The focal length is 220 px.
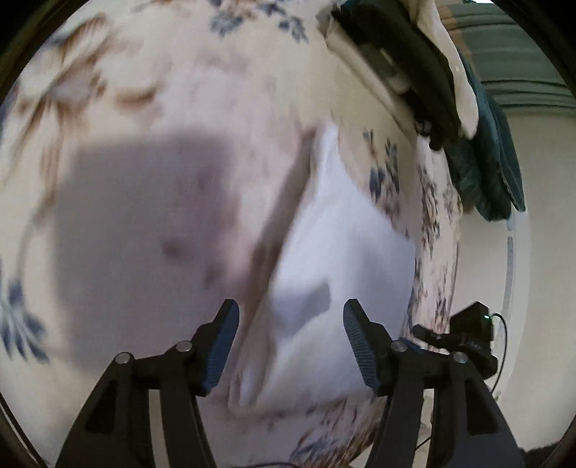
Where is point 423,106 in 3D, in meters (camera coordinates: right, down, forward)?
(0.223, -0.227, 0.254)

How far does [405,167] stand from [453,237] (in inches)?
20.34

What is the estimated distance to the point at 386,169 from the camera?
292 mm

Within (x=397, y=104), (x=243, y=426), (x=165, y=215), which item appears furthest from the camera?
(x=397, y=104)

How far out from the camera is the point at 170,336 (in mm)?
120

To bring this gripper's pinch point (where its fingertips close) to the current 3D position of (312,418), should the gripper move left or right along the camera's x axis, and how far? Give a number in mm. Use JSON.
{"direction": "right", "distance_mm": 31}

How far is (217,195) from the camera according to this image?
0.466 ft

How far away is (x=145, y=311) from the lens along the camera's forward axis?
0.111m

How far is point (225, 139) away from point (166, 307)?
0.401ft

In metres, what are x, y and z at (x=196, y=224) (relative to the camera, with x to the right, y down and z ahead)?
(-0.059, -0.013, 0.134)

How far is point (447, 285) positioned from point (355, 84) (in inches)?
29.00

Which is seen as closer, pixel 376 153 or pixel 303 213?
pixel 303 213

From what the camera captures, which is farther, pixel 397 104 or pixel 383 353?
pixel 397 104

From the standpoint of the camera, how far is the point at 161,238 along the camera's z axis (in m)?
0.119

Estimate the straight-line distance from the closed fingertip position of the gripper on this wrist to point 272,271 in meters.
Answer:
0.042

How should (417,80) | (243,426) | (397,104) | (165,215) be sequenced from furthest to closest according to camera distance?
1. (397,104)
2. (417,80)
3. (243,426)
4. (165,215)

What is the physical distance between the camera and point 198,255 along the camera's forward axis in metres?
0.135

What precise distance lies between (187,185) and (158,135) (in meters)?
0.042

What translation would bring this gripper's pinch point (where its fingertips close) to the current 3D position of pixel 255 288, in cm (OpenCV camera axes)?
(-2.4, -0.2, 2.9)

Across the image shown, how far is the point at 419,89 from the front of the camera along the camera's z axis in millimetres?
216

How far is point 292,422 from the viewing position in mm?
186

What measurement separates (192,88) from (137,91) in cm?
4.3

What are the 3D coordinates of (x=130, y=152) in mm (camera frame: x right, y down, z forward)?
(-98, -58, 102)

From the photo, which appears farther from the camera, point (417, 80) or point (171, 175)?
point (417, 80)

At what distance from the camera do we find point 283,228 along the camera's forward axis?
0.176 meters

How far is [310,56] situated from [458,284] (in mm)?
1050

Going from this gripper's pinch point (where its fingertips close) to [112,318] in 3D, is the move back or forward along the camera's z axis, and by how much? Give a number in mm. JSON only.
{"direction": "back", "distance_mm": 35}
